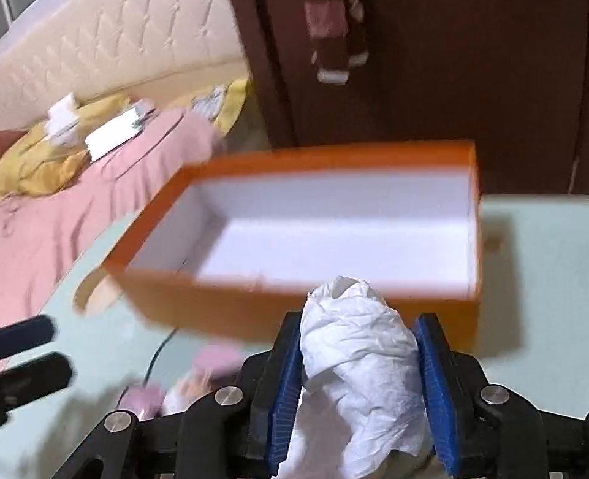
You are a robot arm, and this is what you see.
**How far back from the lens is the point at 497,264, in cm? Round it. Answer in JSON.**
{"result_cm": 23}

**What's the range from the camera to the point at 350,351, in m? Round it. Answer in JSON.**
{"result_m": 0.09}

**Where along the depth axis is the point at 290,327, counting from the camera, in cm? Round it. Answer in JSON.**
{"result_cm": 11}

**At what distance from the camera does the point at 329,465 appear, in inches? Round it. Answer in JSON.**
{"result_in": 4}

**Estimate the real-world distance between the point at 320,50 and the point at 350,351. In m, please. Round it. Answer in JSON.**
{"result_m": 0.65}

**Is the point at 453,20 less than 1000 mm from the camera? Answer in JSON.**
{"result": true}

